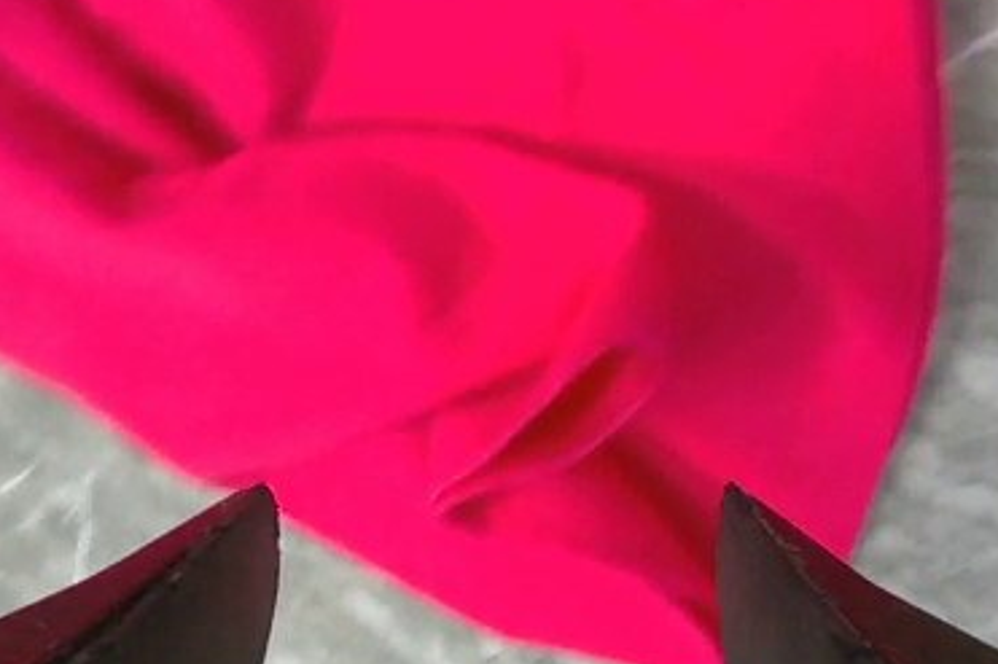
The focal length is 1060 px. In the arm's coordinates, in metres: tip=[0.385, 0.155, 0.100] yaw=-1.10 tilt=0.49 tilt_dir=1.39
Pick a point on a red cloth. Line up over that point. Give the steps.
Red cloth: at (429, 127)
Where the gripper would land: (638, 311)
Offset right in the image ~ -0.047 m
Offset up in the image ~ 0.026 m
Image right, in the arm's axes = (cos(yaw), sin(yaw)) = (cos(-1.10), sin(-1.10)) = (0.454, -0.891)
Image up, in the arm's axes = (-sin(yaw), cos(yaw)) = (0.891, 0.454)
Move = offset right * image right + offset up * image up = -0.047 * (0.454, -0.891) + 0.026 * (0.891, 0.454) = (0.002, 0.054) m
New position = tip + move = (0.385, 0.155) + (0.002, 0.054) = (0.387, 0.209) m
Length of the move = sqrt(0.002**2 + 0.054**2) = 0.054 m
Lined up before the move (within 0.02 m)? 0.054 >= 0.02, so no
